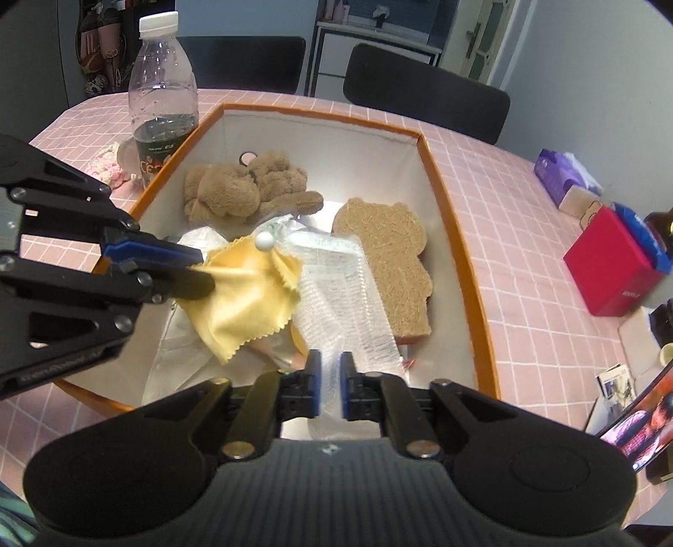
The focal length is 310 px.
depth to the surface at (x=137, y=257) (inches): 4.9
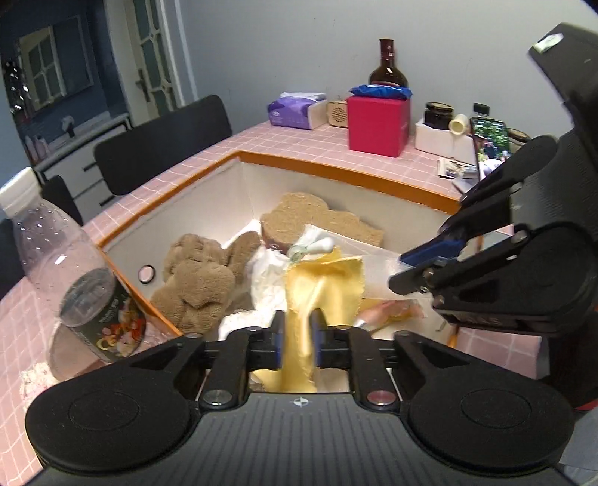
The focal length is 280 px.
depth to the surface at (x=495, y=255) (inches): 4.2
